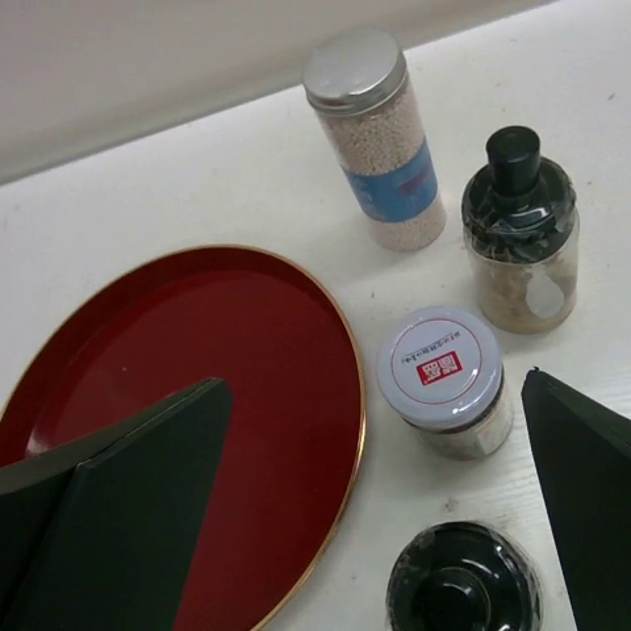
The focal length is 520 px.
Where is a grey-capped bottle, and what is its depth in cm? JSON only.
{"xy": [373, 138], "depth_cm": 29.7}
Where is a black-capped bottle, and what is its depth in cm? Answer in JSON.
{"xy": [521, 250], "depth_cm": 26.6}
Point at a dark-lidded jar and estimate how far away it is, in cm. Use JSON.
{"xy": [463, 594], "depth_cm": 16.9}
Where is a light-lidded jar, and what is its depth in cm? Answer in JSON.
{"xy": [442, 381], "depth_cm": 24.6}
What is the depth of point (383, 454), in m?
0.335
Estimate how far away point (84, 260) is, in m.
0.493
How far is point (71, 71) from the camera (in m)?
0.518
